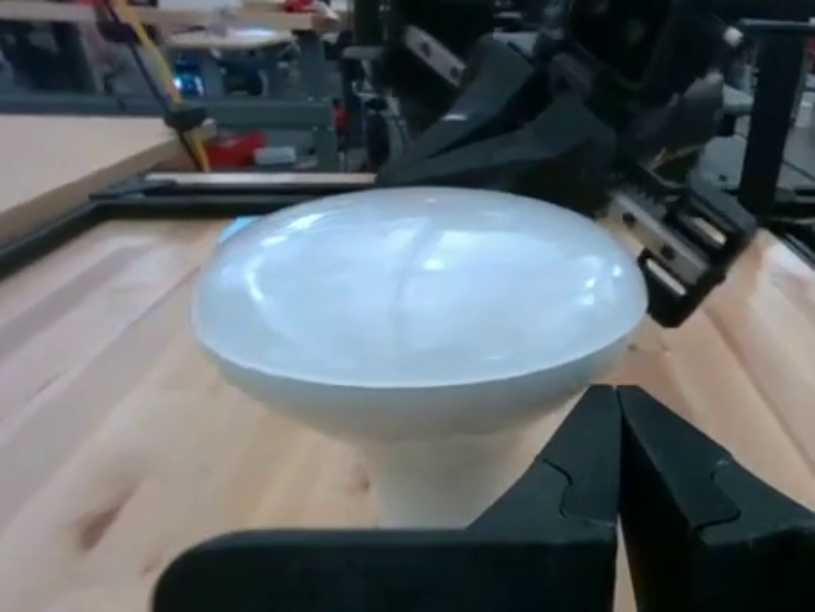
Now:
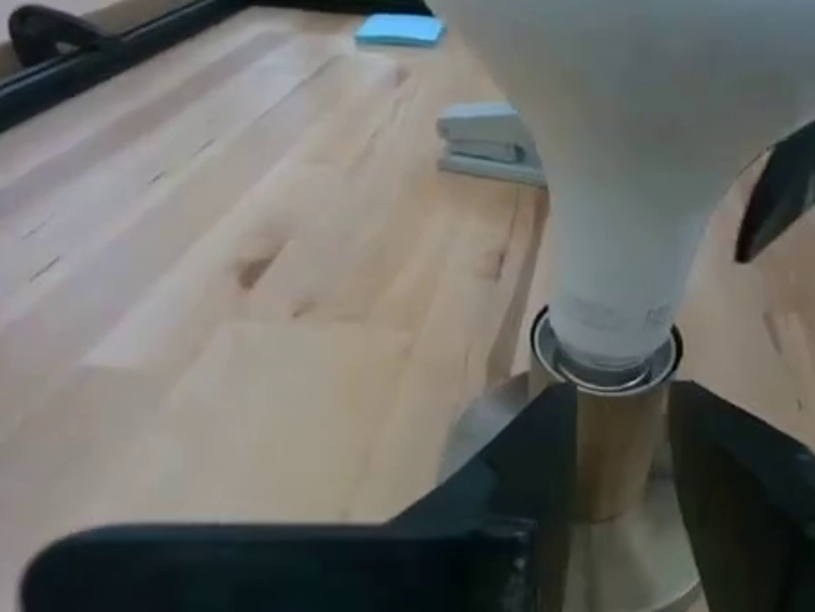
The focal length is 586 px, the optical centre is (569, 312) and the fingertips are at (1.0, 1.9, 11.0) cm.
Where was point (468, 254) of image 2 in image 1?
[336, 470]
